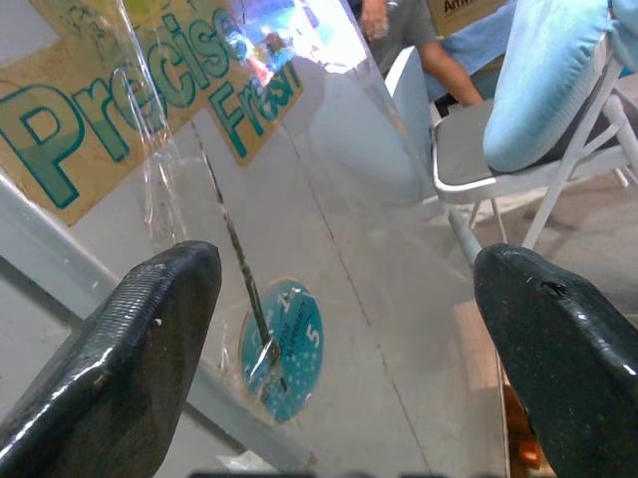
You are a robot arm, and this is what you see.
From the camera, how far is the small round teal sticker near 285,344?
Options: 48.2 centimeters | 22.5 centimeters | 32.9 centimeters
22.5 centimeters
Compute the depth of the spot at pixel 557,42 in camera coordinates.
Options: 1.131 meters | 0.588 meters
0.588 meters
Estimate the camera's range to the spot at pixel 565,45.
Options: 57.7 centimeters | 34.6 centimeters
57.7 centimeters
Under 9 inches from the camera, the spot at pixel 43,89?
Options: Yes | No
Yes
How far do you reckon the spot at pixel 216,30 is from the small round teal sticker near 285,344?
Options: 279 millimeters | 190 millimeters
190 millimeters
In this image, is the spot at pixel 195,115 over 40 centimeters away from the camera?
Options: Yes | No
No
